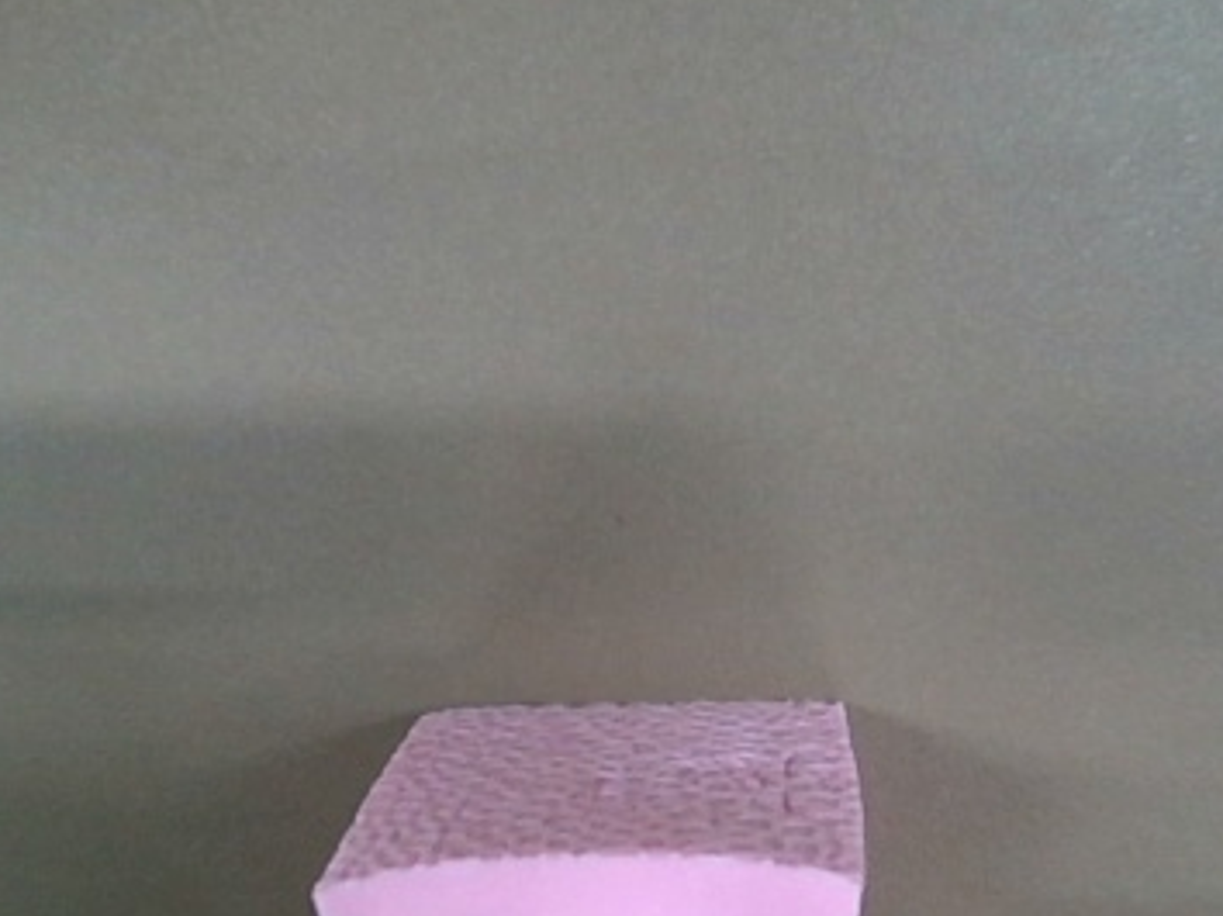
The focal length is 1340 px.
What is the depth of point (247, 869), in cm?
20.0
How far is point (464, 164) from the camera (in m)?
0.18
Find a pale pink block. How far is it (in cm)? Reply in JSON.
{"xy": [644, 865], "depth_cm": 13.1}
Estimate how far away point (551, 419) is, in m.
0.18
